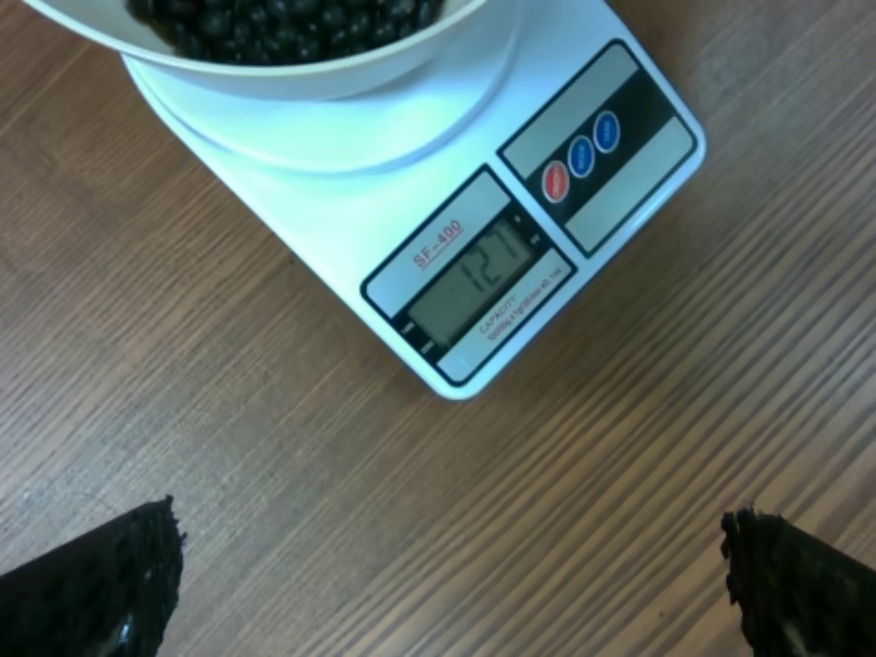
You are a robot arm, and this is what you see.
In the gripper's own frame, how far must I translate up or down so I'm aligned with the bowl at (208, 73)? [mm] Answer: up: 66 mm
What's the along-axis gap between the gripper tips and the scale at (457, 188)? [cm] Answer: 15.1 cm
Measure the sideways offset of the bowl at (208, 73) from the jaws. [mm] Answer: left: 58 mm
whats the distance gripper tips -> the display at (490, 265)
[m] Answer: 0.145 m
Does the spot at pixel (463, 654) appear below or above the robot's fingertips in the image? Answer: below
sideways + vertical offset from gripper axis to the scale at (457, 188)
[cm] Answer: left: 0.4 cm, up: 2.2 cm
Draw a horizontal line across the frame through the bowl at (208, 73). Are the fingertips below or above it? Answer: below
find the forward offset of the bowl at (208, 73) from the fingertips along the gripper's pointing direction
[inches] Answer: 2.9 in
